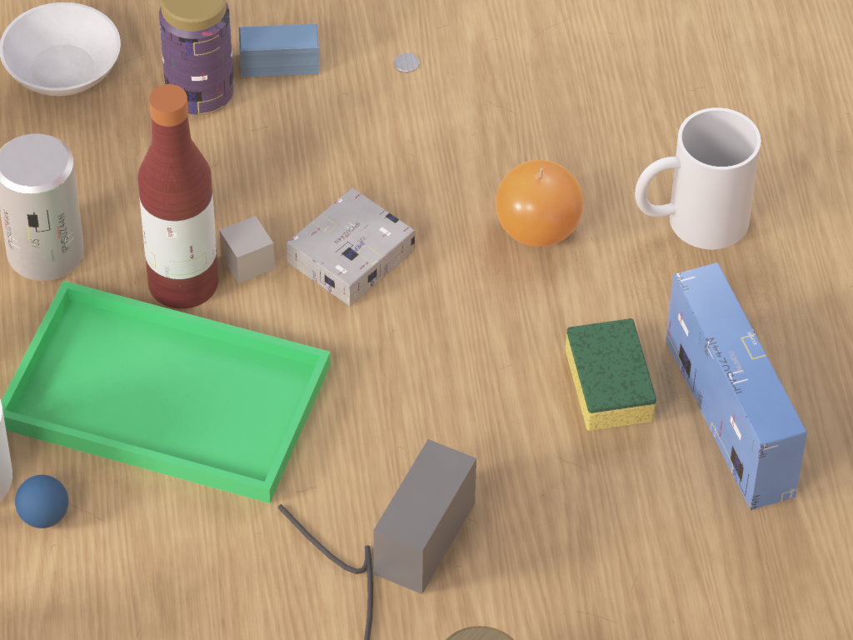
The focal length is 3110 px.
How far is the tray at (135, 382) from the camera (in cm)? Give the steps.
True size ~ 24.3 cm
Endpoints: (26, 352), (303, 428)
Size in pixels = sqrt((303 - 26)**2 + (428 - 352)**2) = 287 px
Distance from the camera = focal length * true size / size in pixels = 3110 * 24.3 / 287 = 263.3 cm
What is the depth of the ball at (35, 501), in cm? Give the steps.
True size ~ 4.2 cm
Endpoints: (15, 501), (68, 501)
Size in pixels = 68 - 15 = 53 px
Distance from the camera = focal length * true size / size in pixels = 3110 * 4.2 / 53 = 246.5 cm
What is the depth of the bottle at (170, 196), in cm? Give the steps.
True size ~ 5.8 cm
Endpoints: (140, 199), (211, 193)
Size in pixels = sqrt((211 - 140)**2 + (199 - 193)**2) = 71 px
Distance from the camera = focal length * true size / size in pixels = 3110 * 5.8 / 71 = 254.1 cm
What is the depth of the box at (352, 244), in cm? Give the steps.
True size ~ 8.9 cm
Endpoints: (312, 279), (389, 212)
Size in pixels = sqrt((389 - 312)**2 + (279 - 212)**2) = 102 px
Distance from the camera = focal length * true size / size in pixels = 3110 * 8.9 / 102 = 271.4 cm
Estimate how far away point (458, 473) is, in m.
2.45
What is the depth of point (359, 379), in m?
2.59
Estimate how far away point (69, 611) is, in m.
2.44
